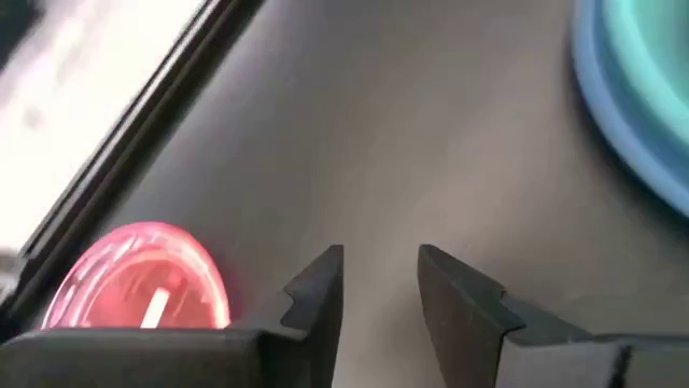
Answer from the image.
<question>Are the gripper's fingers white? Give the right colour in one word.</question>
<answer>Black</answer>
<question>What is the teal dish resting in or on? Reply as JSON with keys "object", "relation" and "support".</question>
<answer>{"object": "teal dish", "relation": "in or on", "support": "blue dish"}</answer>
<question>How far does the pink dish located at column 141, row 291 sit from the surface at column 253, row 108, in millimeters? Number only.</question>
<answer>154</answer>
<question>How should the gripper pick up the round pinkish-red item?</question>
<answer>Lower the open fingers over its rim and close them gently so it doesn't tip or crack.</answer>
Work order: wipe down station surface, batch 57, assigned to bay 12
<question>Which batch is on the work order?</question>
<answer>Batch 57</answer>
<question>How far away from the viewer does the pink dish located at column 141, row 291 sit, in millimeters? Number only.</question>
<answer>244</answer>
